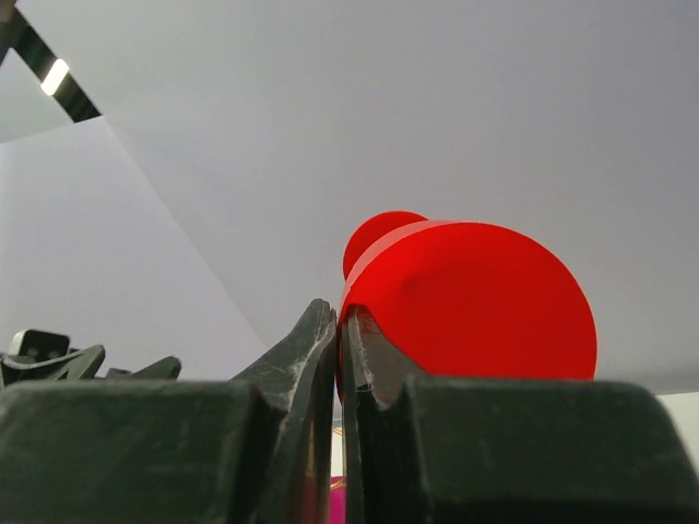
(1) How much farther from the camera is the spot at pixel x=618, y=281 than the spot at pixel x=517, y=322? Roughly is fine.
Solution: 52cm
(2) Camera-to-spot at pixel x=473, y=170 range? Roughly is fine.
Solution: 67cm
(3) how far away is the spot at pixel x=618, y=281 from the spot at pixel x=517, y=322
Roughly is fine.
Solution: 63cm
(4) depth of the spot at pixel x=190, y=28
Roughly is fine.
Solution: 76cm
(5) I want to know how far the spot at pixel x=433, y=204 is from the camera. Roughly is fine.
Solution: 73cm
(6) Please determine how far apart the spot at pixel x=341, y=110 and the spot at pixel x=26, y=311 are. Roughly is fine.
Solution: 67cm
(7) How far does the camera sit from the spot at pixel x=26, y=311? Roughly is fine.
Solution: 77cm
